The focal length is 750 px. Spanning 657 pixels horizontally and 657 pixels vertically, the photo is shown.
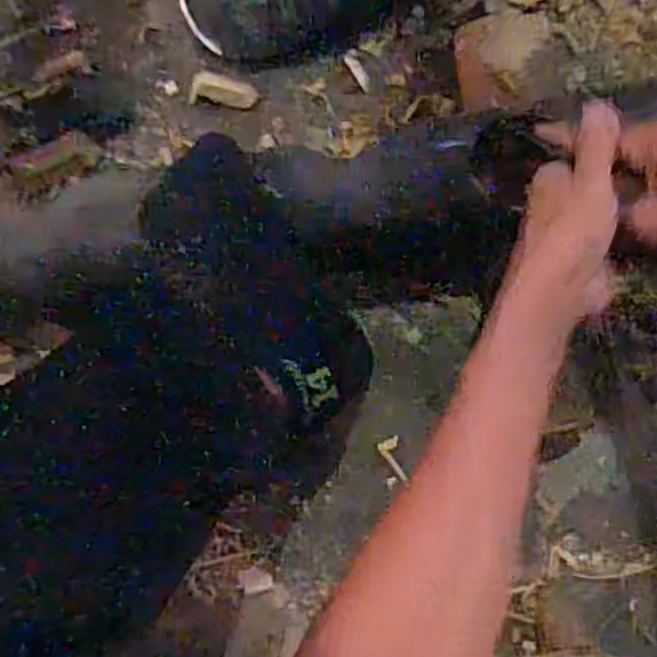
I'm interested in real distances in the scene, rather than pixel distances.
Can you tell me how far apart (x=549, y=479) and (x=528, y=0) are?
14.48 inches

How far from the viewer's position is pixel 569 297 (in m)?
0.371

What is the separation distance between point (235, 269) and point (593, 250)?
280 mm

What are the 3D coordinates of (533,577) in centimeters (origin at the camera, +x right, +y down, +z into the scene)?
(17.0, 20.7, 60.1)

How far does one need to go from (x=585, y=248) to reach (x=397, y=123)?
0.234 m

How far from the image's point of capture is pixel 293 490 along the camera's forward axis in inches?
22.50

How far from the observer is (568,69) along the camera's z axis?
0.543 metres

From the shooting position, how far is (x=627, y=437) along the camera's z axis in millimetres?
588

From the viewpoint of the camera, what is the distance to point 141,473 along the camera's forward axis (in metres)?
0.519

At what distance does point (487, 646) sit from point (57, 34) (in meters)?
0.493

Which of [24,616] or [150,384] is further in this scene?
[150,384]

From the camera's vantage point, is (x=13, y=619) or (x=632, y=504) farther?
(x=632, y=504)

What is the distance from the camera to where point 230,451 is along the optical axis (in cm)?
55.7

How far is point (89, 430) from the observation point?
19.89 inches

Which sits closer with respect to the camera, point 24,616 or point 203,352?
point 24,616

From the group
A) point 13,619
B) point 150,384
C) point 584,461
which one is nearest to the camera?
point 13,619

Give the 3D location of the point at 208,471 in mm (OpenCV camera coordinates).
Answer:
(-85, 103, 546)

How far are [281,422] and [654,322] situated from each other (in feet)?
0.998

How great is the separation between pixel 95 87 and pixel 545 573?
0.510 metres

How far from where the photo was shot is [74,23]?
556mm

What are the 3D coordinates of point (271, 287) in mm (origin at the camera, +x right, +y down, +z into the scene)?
(-42, -31, 574)

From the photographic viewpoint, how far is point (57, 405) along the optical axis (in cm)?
49.8

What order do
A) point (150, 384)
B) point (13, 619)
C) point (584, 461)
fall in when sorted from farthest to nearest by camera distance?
1. point (584, 461)
2. point (150, 384)
3. point (13, 619)
